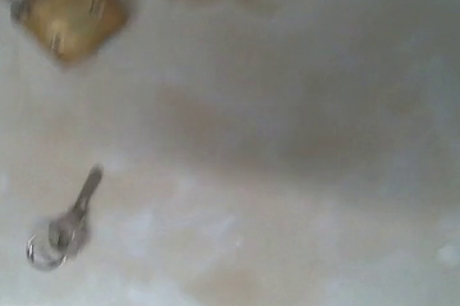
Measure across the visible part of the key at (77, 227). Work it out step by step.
True span ≈ 1.4 cm
Opposite edges: (62, 213), (89, 238)
Apparent span = √((89 − 62)² + (238 − 213)²) = 37 px
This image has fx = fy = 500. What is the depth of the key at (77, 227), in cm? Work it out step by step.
Depth = focal length × true span / apparent span = 500 × 1.4 / 37 = 18.9 cm
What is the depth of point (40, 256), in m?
0.190
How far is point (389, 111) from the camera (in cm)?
17.4
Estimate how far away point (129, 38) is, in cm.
18.3
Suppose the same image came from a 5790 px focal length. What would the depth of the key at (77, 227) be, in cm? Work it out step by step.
Depth = focal length × true span / apparent span = 5790 × 1.4 / 37 = 219.1 cm
